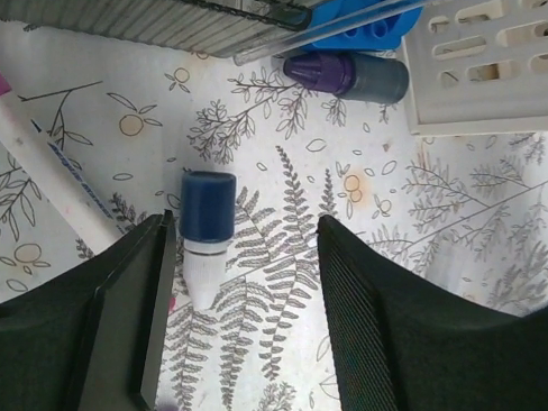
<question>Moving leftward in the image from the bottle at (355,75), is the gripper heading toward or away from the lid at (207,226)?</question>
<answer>toward</answer>
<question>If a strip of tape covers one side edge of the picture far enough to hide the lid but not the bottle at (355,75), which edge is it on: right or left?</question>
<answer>left</answer>
